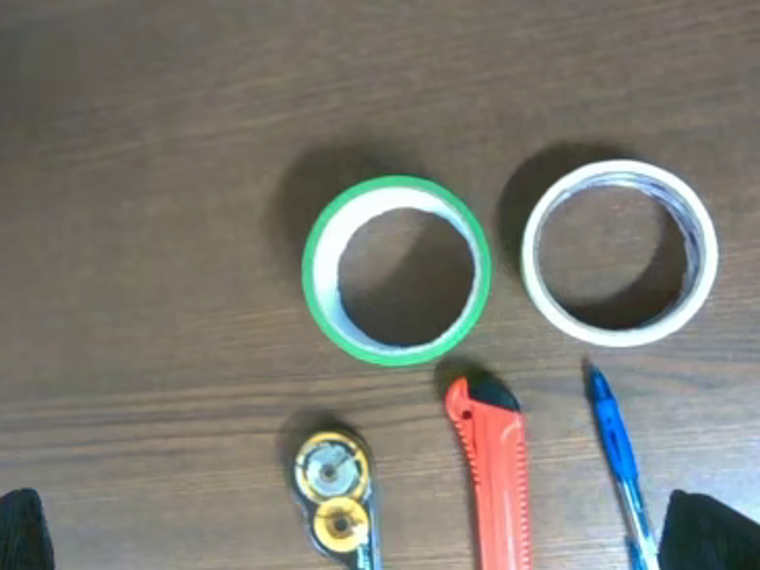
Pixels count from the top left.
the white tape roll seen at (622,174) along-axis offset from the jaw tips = 10 inches
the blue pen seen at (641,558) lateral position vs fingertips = Right by 5 inches
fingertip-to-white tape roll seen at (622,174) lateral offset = Right by 5 inches
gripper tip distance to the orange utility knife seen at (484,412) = 10 inches
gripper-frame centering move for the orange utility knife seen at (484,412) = Right by 2 inches, then down by 5 inches
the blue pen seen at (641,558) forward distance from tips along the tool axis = 7 inches
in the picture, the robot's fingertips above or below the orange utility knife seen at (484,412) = Below
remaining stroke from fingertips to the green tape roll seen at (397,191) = 9 inches
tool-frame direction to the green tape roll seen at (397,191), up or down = Down
